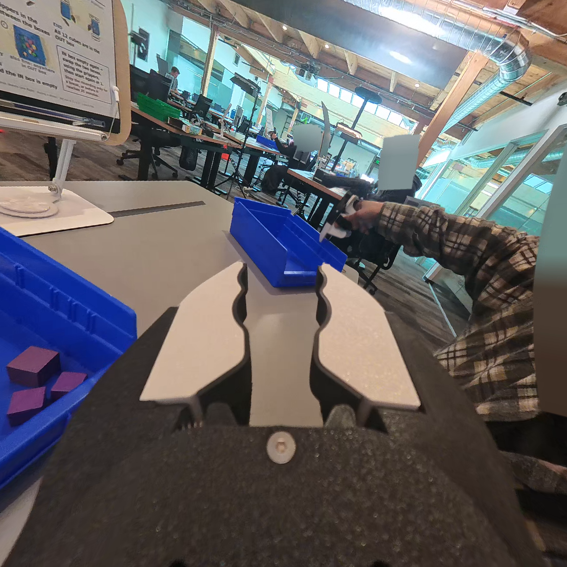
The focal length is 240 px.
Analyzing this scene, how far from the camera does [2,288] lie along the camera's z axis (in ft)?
0.84

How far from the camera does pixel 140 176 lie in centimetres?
244.7

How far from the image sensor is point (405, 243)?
1.913 ft

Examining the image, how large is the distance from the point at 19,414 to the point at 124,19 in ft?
1.98

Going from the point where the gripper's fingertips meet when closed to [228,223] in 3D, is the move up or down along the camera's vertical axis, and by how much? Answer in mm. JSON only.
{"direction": "up", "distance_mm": 182}

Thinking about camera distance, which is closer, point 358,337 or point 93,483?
point 93,483

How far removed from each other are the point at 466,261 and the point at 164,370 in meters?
0.60

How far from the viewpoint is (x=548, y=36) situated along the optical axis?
255.3cm

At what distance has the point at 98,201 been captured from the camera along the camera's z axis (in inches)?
21.60

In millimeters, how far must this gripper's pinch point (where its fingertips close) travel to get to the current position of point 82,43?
525

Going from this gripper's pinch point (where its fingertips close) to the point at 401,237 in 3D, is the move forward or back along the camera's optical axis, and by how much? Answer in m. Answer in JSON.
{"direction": "forward", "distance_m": 0.434}

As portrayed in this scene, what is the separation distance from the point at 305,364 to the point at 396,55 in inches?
186.35

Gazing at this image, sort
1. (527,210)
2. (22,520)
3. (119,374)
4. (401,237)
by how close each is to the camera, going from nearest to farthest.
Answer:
(119,374)
(22,520)
(401,237)
(527,210)

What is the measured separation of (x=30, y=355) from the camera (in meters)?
0.23

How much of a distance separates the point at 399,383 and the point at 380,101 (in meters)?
4.12

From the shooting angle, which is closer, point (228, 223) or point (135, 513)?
point (135, 513)

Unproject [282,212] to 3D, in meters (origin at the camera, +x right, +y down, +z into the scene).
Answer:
(-0.004, -0.223, 0.748)

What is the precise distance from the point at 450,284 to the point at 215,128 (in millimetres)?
4142

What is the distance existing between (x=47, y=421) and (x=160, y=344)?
0.606ft

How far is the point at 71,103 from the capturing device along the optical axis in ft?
1.25

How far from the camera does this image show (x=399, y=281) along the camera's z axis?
3477 mm

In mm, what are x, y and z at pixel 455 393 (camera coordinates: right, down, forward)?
(47, 30, 65)

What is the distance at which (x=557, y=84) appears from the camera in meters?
3.46

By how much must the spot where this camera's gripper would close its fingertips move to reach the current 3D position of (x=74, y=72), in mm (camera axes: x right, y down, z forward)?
(-324, -319, 226)

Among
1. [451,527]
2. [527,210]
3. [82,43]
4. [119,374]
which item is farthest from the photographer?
[527,210]

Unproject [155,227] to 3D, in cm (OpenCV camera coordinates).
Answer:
(-29.9, -13.0, 55.5)

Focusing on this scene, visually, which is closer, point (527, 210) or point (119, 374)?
point (119, 374)
